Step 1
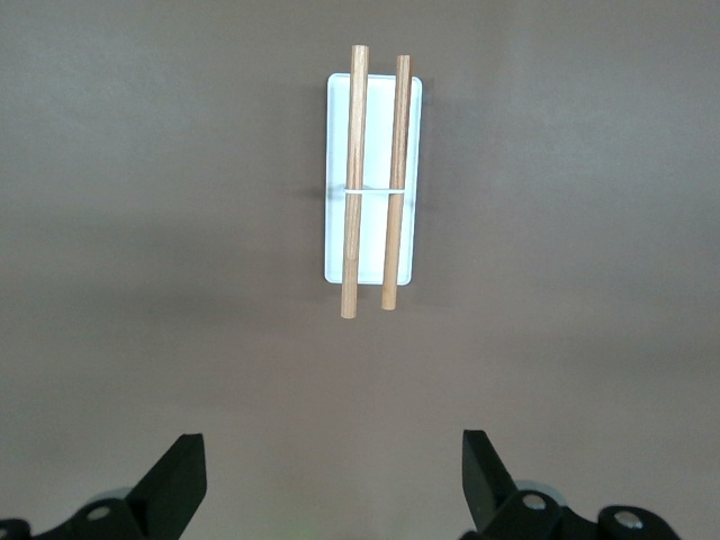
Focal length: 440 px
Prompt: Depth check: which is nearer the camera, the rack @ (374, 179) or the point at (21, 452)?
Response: the rack @ (374, 179)

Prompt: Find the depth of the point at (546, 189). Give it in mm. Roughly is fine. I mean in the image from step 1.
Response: 518 mm

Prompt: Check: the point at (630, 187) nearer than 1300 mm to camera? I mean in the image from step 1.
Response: yes

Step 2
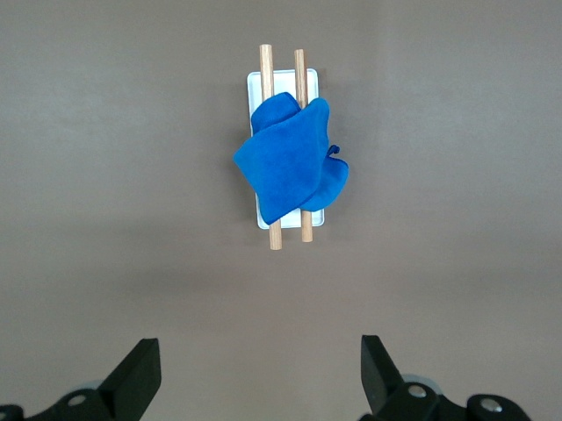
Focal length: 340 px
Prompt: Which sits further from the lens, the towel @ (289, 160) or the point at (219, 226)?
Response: the point at (219, 226)

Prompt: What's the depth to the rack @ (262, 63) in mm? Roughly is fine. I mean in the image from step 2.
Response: 385 mm

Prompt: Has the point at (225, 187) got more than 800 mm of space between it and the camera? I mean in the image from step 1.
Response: no

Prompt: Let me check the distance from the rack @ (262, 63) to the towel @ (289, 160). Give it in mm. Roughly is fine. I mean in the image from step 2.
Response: 113 mm

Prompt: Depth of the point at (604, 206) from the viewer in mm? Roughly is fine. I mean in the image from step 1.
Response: 523 mm

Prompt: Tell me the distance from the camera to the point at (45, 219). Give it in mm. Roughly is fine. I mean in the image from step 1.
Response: 517 mm

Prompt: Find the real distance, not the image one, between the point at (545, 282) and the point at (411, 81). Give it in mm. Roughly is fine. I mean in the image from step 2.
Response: 399 mm

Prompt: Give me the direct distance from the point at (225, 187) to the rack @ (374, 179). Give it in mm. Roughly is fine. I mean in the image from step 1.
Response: 176 mm

